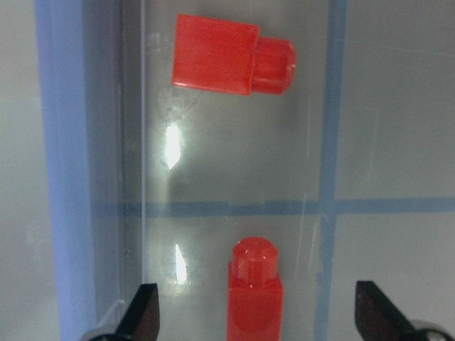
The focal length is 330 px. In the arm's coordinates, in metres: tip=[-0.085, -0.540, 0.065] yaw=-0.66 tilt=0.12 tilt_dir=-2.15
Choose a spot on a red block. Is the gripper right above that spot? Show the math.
Red block: pixel (255, 291)
Spot straight below the gripper: (248, 249)
Offset right in the picture ~ 0.004 m
Offset up in the picture ~ -0.021 m
Picture right, in the arm's axes = (cos(yaw), sin(yaw)) = (cos(-0.66), sin(-0.66)) = (0.790, -0.613)
Picture up, in the arm's axes = (-sin(yaw), cos(yaw)) = (0.613, 0.790)
Move = offset right * picture right + offset up * picture up = 0.004 * (0.790, -0.613) + (-0.021) * (0.613, 0.790) = (-0.010, -0.019) m
New position = tip + move = (-0.085, -0.540) + (-0.010, -0.019) = (-0.095, -0.559) m
Distance to move = sqrt((-0.010)**2 + (-0.019)**2) = 0.021 m
Lined up (within 0.02 m)? 0.021 >= 0.02, so no
